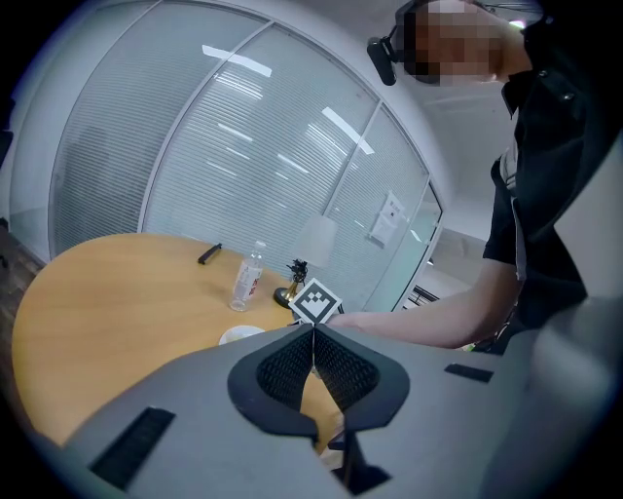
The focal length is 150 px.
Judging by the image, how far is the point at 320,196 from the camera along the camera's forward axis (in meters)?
1.016

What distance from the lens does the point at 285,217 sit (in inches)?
37.78

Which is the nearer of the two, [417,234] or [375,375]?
[375,375]

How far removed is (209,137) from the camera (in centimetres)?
61.6

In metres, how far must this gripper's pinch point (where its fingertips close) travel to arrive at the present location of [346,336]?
0.030

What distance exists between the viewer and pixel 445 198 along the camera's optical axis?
1.816m

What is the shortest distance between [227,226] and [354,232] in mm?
983

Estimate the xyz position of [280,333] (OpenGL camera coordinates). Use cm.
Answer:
(-2.1, -5.6, -8.9)

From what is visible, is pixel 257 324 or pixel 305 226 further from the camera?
pixel 305 226

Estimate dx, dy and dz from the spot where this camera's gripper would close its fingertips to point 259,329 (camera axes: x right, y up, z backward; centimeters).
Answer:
(-16.1, -17.8, -27.2)

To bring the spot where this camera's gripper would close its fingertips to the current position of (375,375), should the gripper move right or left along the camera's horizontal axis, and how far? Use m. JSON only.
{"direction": "right", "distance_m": 0.018}

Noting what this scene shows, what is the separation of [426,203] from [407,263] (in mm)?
895

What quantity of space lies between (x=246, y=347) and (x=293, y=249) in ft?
1.595

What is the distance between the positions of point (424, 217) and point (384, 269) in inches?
39.62

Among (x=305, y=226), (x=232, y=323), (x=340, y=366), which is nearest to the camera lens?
(x=340, y=366)

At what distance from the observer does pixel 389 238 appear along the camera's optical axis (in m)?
1.481

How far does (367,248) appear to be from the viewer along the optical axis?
4.509 ft

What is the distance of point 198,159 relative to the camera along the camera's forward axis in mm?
631

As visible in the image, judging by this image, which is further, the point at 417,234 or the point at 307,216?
the point at 417,234

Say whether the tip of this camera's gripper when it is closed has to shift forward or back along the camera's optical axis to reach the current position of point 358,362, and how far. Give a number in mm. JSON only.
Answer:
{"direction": "back", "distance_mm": 51}

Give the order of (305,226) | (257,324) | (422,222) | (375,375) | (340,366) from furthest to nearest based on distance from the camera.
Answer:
(422,222) > (305,226) > (257,324) > (340,366) > (375,375)

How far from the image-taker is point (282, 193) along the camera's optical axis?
2.956 ft

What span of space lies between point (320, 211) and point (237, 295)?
2.703 feet

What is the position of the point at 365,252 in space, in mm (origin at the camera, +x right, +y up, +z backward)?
(517, -26, -1382)

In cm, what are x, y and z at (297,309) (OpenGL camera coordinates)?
(-2.4, -9.4, -22.3)

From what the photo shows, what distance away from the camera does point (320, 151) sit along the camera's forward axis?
0.909 metres

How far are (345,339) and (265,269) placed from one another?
2.730 feet
